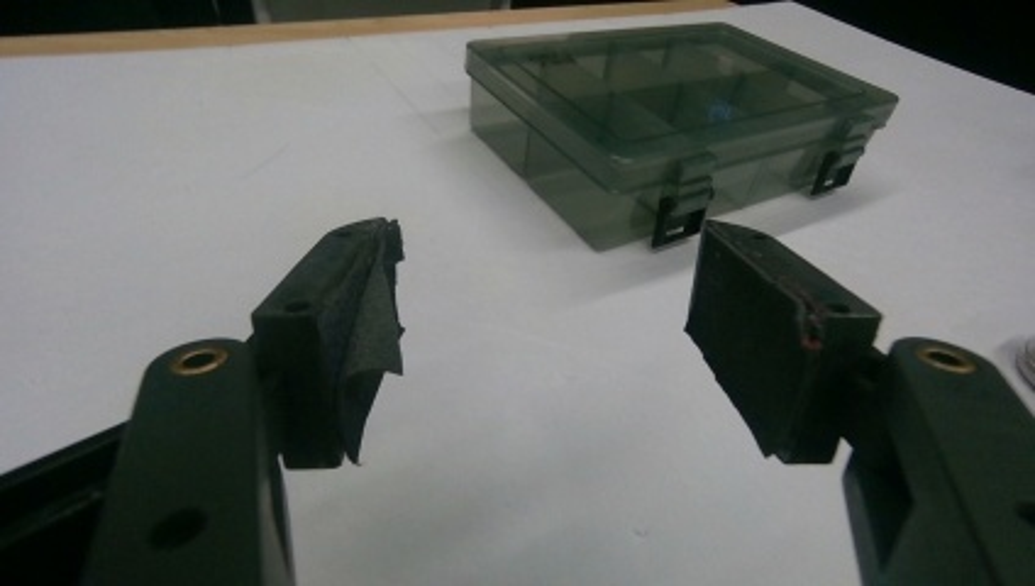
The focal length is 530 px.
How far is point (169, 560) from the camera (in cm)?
4.6
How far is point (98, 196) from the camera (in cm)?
22.2
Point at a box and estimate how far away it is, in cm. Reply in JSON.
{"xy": [660, 125], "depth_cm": 23.3}
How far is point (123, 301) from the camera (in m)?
0.182
